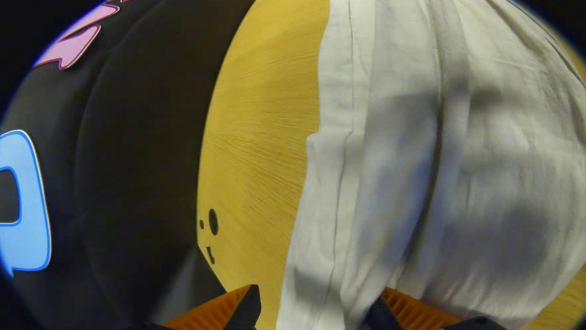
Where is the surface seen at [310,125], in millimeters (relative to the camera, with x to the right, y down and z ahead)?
(14, -38, 178)

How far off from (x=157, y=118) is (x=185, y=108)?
68 millimetres

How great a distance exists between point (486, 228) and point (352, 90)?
5.08 inches

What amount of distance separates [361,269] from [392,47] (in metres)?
0.159

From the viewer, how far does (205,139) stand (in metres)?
0.439

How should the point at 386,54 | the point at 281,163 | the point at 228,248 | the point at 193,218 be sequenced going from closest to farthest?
1. the point at 386,54
2. the point at 281,163
3. the point at 228,248
4. the point at 193,218

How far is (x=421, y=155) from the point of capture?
3.75 inches

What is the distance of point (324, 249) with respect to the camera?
0.470ft

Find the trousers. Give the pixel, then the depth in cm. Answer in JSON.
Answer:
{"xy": [449, 153], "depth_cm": 8.6}

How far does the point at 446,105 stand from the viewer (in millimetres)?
88

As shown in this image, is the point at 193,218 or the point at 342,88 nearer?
the point at 342,88

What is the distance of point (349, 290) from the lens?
0.106 meters

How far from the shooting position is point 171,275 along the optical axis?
0.415 metres

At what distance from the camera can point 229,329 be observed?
0.067 m

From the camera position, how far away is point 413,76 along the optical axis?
0.100 meters

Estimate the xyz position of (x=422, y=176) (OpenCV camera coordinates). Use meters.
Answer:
(0.065, 0.004, 0.095)

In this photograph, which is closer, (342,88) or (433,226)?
(433,226)

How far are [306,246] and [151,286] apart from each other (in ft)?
1.634

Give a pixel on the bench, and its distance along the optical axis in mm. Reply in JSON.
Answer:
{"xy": [262, 119], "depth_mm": 245}
